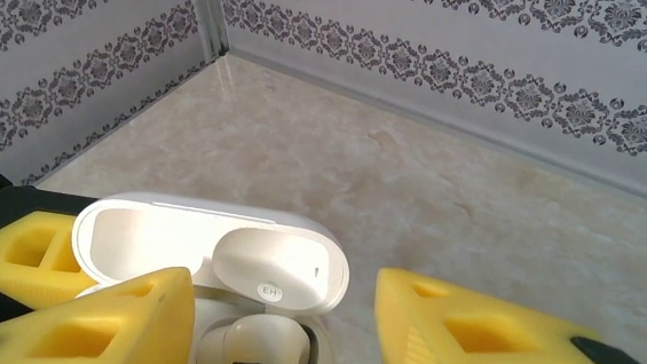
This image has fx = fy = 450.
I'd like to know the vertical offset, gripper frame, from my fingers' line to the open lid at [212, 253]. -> 0.4 centimetres up
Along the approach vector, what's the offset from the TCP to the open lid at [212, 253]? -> about 0.6 centimetres
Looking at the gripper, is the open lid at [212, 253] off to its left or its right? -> left
